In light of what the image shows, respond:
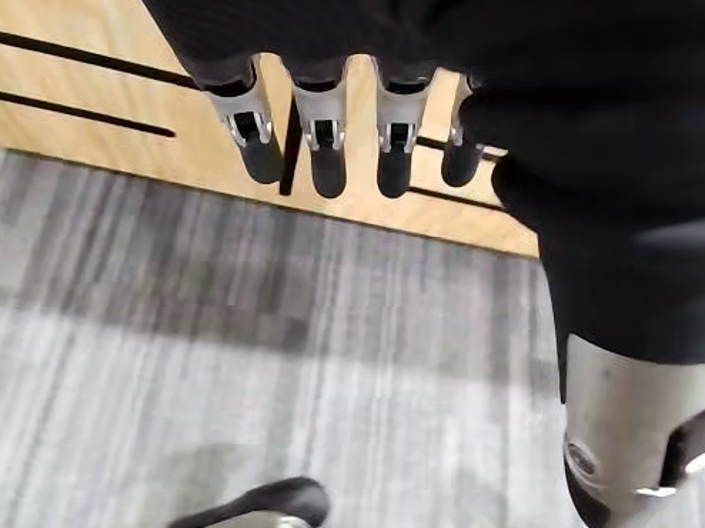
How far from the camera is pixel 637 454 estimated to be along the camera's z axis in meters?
0.082

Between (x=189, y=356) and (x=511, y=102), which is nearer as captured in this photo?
(x=511, y=102)

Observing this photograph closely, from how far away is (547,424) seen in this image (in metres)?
0.668

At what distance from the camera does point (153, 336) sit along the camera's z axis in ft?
1.884

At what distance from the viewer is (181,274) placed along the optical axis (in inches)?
24.05

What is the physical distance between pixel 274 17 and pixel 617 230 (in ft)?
0.206

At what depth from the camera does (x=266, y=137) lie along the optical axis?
0.149 meters

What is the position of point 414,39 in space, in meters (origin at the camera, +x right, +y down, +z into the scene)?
(0.010, -0.035, 0.070)

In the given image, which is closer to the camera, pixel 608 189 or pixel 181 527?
pixel 608 189

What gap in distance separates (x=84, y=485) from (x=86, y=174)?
16.13 inches

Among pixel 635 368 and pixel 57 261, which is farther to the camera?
pixel 57 261

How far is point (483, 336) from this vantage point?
0.694 m

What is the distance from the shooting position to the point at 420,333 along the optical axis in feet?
2.192

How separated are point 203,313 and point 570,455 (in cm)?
56.5

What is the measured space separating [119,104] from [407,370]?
1.615 feet

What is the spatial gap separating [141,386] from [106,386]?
0.131 feet

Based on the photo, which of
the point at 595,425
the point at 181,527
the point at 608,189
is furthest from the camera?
the point at 181,527

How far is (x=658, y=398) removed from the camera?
0.237 ft

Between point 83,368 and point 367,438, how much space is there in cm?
37.5

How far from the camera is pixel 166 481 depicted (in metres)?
0.514

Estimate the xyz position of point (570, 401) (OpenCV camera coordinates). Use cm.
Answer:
(4.6, 2.9, 8.8)

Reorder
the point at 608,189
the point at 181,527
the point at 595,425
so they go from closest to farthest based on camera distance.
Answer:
the point at 608,189, the point at 595,425, the point at 181,527

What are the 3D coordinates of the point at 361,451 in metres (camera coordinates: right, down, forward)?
(0.013, 0.261, 0.581)
